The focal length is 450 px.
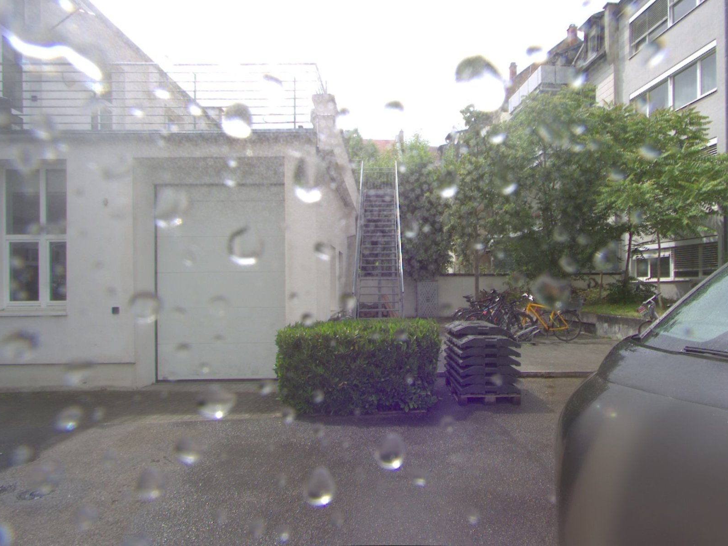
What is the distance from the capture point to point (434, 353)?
551 cm

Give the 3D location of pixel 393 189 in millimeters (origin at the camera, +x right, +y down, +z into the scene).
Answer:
(1125, -2961, 16552)

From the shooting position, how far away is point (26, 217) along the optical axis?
8.43 metres

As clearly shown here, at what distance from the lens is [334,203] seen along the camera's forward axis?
9757 millimetres

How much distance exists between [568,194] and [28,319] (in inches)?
515

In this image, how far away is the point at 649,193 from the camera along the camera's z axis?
10.6 meters

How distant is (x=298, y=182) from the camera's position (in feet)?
24.1

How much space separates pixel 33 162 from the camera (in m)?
7.78

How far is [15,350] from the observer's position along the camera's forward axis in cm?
754

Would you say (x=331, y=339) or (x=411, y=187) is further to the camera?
(x=411, y=187)

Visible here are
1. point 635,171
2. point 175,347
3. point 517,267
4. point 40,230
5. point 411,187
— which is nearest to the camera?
point 175,347

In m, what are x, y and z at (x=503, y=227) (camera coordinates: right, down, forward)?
(4.21, -1.31, 13.20)

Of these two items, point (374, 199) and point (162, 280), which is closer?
point (162, 280)

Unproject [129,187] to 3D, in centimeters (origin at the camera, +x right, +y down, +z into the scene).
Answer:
(-380, -133, 754)

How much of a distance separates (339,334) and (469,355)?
1652 millimetres

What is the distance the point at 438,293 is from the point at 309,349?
1344 cm

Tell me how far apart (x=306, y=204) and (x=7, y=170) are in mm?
5195

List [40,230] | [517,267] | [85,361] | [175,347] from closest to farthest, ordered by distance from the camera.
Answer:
[85,361], [175,347], [40,230], [517,267]

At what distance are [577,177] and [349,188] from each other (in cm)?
687

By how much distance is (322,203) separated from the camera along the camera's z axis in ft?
26.0

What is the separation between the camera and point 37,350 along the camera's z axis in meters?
7.50

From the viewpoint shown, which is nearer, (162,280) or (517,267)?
(162,280)

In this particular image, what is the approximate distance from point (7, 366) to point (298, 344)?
5.47 meters
